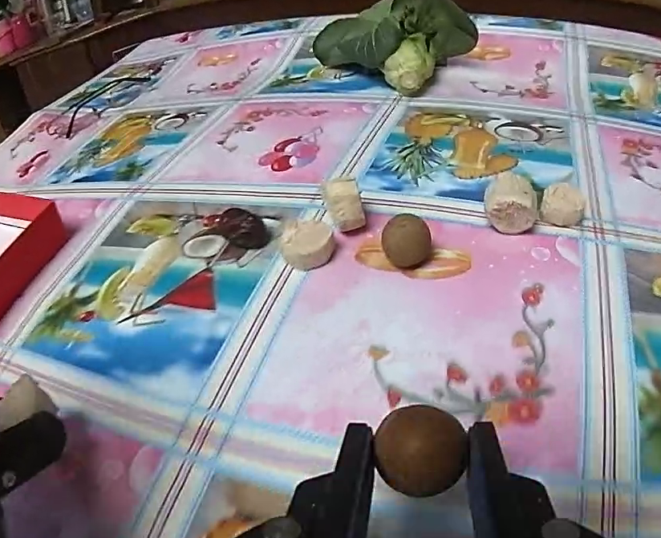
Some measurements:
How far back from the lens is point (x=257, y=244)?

approximately 24.9 cm

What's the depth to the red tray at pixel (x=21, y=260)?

approximately 25.8 cm

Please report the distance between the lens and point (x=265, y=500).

approximately 14.9 cm

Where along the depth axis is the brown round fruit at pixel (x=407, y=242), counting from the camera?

approximately 21.1 cm

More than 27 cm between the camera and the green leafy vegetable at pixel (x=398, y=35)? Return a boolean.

true

